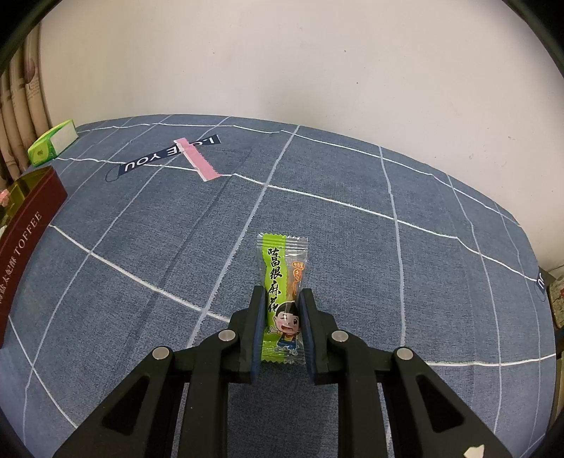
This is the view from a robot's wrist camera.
(1) From this vantage point, how far off is pixel [134, 311]? Report lengths in m. Tell me briefly.
Solution: The z-distance from the camera to pixel [134, 311] is 0.111 m.
(2) Depth to the green packet seen at [279, 282], please. Report lengths in m. Tell me briefly.
Solution: From the lens, the green packet seen at [279, 282] is about 0.118 m away.
(3) So how far away from us is pixel [365, 291] in this picture? Report lengths in m. Tell me briefly.
Solution: The camera is separated from pixel [365, 291] by 0.135 m.
(4) Work out how far pixel [345, 182] is from the camera's viewpoint. Report lengths in m. Tell me briefly.
Solution: Looking through the camera, pixel [345, 182] is about 0.210 m away.
(5) hey which is further back, pixel [317, 315] or pixel [282, 161]
Tell me briefly.
Solution: Out of pixel [317, 315] and pixel [282, 161], the one further from the camera is pixel [282, 161].
(6) Pick the nearer of pixel [307, 394] and pixel [246, 159]. Tell me briefly.
Solution: For pixel [307, 394] versus pixel [246, 159], closer to the camera is pixel [307, 394].
(7) What's the straight distance from pixel [345, 182] over to the green packet seen at [279, 282]? Report lengths in m. Tell me briefly.
Solution: The 3D distance between pixel [345, 182] and the green packet seen at [279, 282] comes to 0.141 m.
